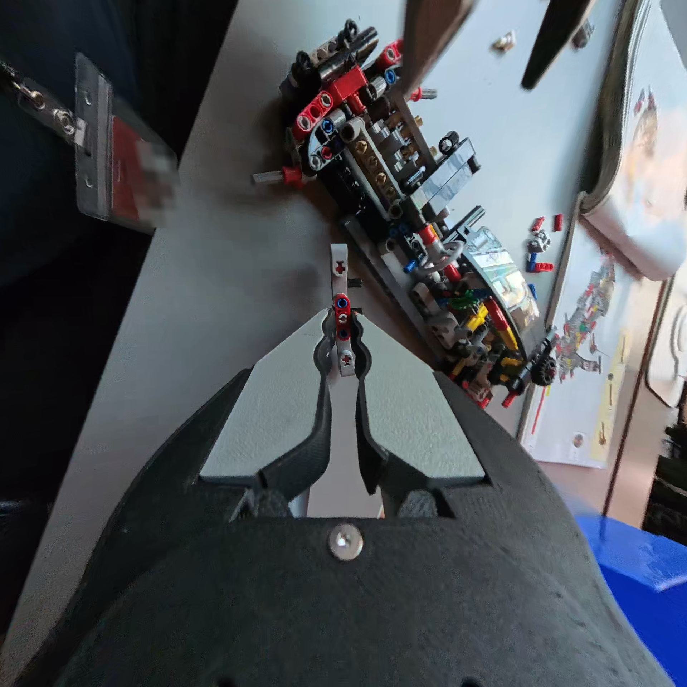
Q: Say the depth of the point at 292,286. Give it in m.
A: approx. 0.160 m
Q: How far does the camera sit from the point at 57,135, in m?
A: approx. 0.116 m
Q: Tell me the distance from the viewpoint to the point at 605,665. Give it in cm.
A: approx. 3.8 cm
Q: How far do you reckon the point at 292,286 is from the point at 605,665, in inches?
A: approx. 6.1 in
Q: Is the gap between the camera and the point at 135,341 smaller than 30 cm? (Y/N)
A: Y
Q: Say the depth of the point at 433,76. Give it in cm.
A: approx. 18.9 cm
